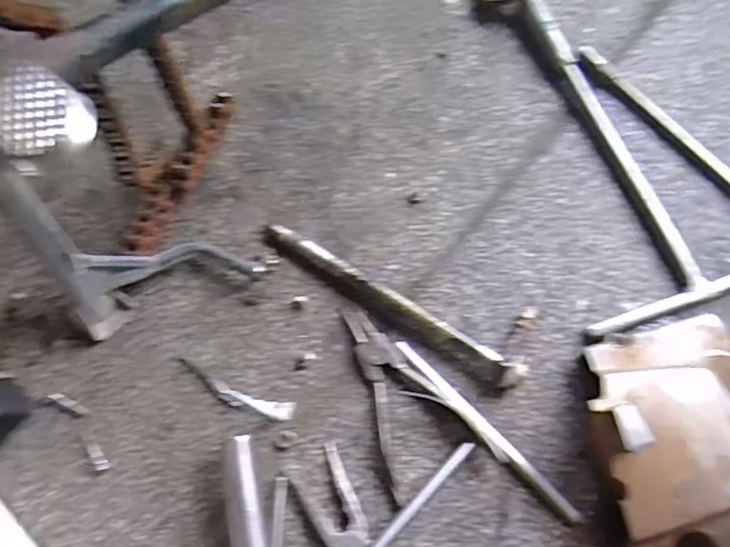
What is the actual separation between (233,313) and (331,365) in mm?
92

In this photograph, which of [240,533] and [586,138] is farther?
[586,138]

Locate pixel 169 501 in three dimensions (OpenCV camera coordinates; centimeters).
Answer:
(-14.6, 17.0, 44.1)

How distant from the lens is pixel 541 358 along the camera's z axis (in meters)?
0.47

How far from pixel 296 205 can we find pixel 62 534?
311 millimetres

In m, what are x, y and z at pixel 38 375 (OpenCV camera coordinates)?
(-0.258, 0.081, 0.467)

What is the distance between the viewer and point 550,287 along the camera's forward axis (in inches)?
19.22

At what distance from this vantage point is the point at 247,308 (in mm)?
489

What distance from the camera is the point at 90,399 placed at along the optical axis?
0.46 meters

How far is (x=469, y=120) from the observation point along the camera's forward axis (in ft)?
1.80

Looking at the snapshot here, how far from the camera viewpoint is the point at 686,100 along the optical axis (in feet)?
1.81

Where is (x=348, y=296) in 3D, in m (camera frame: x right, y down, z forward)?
(-0.013, 0.018, 0.485)

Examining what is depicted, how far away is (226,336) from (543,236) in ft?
0.92

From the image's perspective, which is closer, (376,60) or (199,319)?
(199,319)

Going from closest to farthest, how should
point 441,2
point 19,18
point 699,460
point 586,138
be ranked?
point 19,18, point 699,460, point 586,138, point 441,2

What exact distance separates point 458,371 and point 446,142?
21.2 cm

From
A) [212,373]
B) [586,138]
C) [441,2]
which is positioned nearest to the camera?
[212,373]

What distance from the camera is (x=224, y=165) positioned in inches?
21.04

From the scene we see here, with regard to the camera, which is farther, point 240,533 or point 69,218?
point 69,218

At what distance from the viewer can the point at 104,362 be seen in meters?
0.47

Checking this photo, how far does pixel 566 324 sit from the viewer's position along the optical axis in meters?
0.48

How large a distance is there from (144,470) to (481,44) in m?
0.48

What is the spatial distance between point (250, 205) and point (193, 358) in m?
0.14
